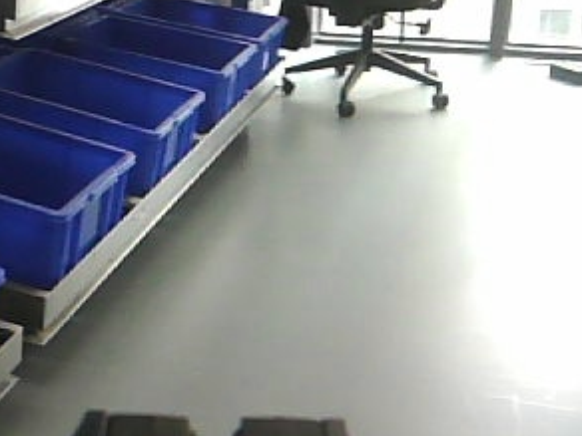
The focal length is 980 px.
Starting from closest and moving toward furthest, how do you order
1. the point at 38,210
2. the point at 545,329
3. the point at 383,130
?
the point at 38,210, the point at 545,329, the point at 383,130

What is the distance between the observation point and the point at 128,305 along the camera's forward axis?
6.930 ft

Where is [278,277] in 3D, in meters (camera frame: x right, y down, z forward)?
(-0.030, 0.137, 2.272)

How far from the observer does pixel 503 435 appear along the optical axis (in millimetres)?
1725

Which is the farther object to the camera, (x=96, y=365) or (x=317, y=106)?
(x=317, y=106)

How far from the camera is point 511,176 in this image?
9.646 ft

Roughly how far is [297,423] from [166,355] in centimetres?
183.4

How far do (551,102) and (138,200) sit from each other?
201.8cm

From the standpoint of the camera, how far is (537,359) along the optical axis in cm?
197.0

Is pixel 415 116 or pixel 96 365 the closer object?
pixel 96 365

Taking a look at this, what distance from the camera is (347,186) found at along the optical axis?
2.840 meters

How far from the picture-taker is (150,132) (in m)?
2.118

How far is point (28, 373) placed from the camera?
1835mm

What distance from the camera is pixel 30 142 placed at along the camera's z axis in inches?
77.54

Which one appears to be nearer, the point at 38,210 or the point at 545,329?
the point at 38,210

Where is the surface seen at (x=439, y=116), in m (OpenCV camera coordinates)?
(0.506, -0.349, 3.501)

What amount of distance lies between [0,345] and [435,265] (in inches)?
44.69

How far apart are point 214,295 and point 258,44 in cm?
99.8

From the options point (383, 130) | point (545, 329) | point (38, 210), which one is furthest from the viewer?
point (383, 130)

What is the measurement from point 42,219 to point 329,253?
881 mm

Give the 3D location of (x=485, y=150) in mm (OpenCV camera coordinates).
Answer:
(595, -208, 3154)

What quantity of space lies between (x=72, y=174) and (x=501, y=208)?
1256mm

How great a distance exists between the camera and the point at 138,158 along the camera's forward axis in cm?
214.3
